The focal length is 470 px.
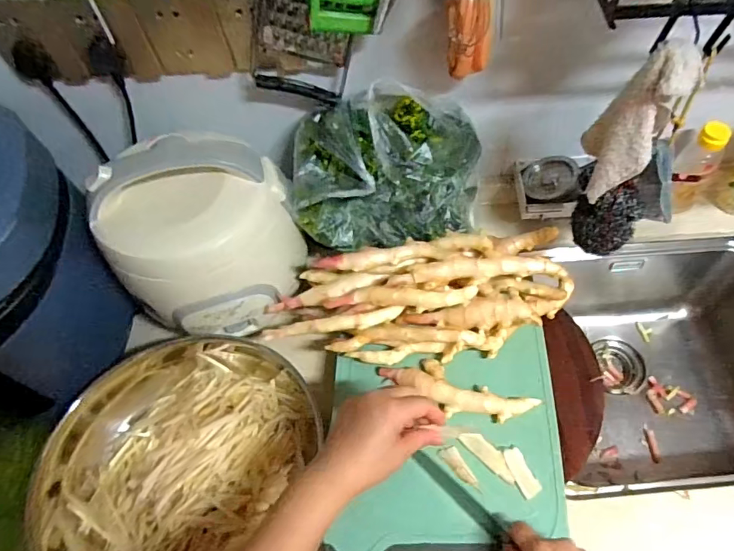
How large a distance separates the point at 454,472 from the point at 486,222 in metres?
0.421

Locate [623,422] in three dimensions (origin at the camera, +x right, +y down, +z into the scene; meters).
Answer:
(0.450, 0.258, 0.754)

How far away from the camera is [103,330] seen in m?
0.657

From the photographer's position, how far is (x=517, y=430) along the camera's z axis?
53.0 centimetres

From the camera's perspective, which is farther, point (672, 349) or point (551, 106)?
point (672, 349)

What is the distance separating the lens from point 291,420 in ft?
2.018

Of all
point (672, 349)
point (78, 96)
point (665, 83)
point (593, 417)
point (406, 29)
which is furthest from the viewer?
point (672, 349)

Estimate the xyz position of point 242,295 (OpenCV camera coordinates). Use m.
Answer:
(-0.153, 0.028, 0.624)

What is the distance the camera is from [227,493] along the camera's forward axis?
20.94 inches

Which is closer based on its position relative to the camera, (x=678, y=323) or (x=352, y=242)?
(x=352, y=242)

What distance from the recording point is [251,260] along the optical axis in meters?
0.614

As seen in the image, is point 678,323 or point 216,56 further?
point 678,323

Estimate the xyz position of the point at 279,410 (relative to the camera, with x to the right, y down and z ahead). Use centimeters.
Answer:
(-11.1, 17.7, 61.6)

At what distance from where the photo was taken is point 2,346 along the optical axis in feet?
1.729

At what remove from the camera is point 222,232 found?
0.586 m

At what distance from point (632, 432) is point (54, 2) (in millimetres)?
973

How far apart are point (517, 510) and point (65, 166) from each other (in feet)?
2.531

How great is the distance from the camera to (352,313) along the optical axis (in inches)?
23.30

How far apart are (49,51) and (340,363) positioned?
48.6 centimetres

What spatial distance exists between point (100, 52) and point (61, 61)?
44 mm

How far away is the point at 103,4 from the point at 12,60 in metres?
0.152

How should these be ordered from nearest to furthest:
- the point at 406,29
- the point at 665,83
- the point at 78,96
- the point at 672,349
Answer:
the point at 665,83 < the point at 406,29 < the point at 78,96 < the point at 672,349

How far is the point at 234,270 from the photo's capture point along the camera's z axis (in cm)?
60.8
